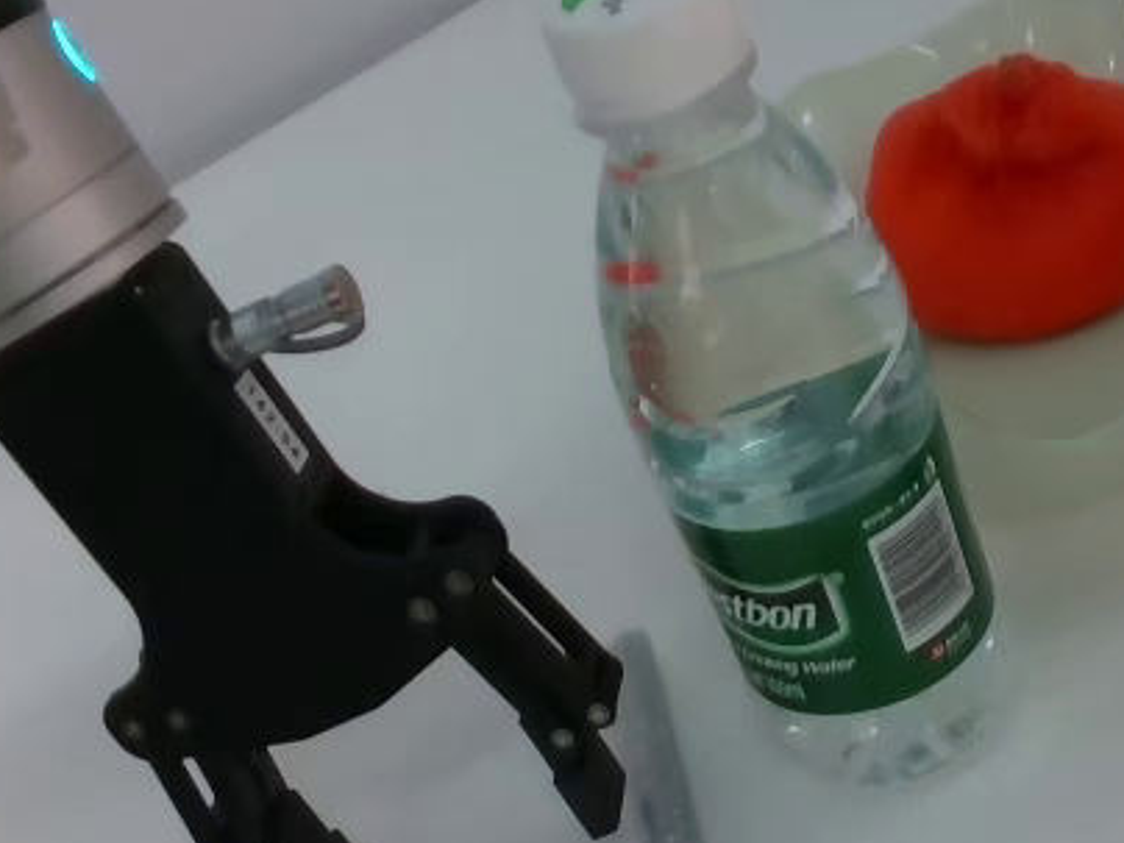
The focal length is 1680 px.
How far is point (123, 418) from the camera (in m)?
0.278
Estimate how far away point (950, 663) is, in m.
0.337
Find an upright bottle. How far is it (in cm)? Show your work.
Pixel: (799, 482)
Edge pixels: (628, 411), (909, 312)
Apparent span = √((909 - 628)² + (411 - 312)²) = 298 px
True span ≈ 5.4 cm
Depth = focal length × true span / apparent span = 1680 × 5.4 / 298 = 30.4 cm
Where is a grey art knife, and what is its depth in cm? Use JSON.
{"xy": [669, 836], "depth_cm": 35.8}
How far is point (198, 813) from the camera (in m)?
0.342
